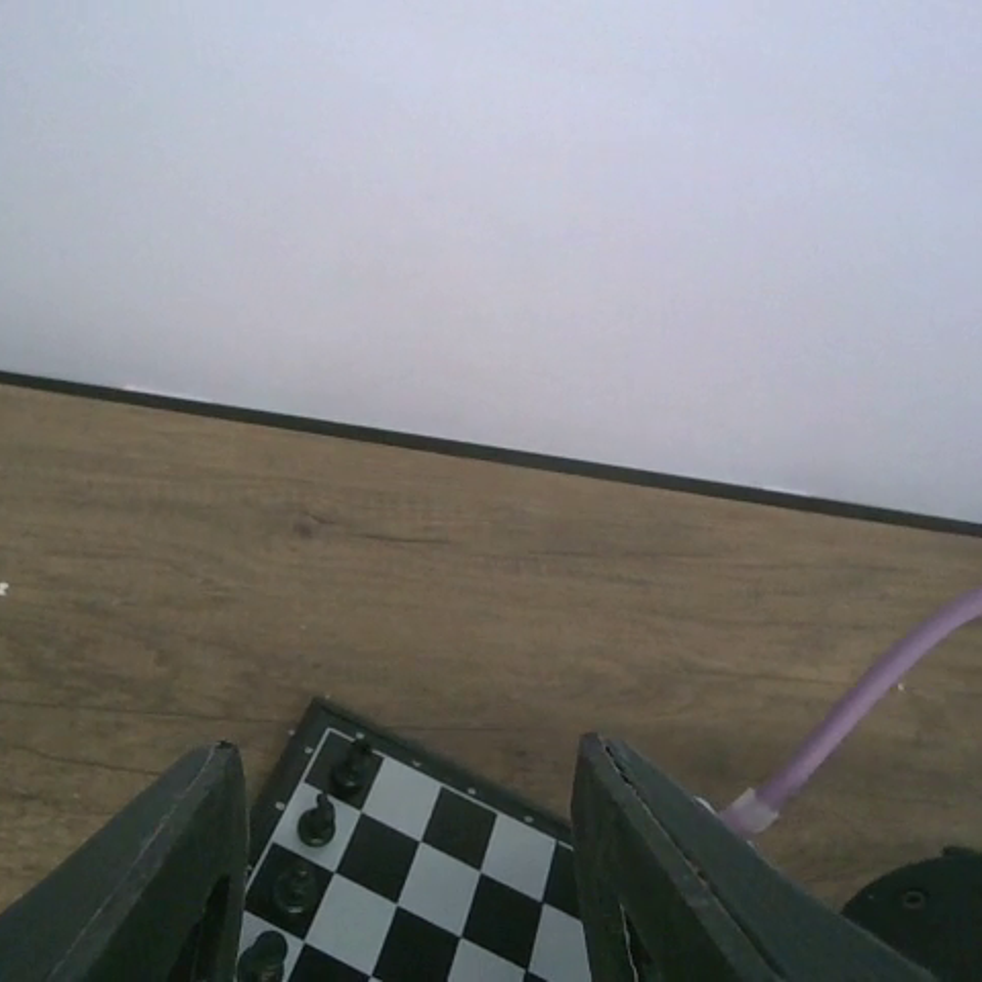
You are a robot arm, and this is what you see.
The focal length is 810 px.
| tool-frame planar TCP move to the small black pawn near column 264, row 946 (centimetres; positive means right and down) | [-6.0, 23.7] |
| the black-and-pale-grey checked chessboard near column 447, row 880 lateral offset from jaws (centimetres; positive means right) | 1.8 |
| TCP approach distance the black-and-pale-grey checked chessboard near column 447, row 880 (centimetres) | 19.2 |
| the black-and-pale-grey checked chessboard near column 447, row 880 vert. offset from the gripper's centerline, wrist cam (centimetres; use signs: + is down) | 24.8 |
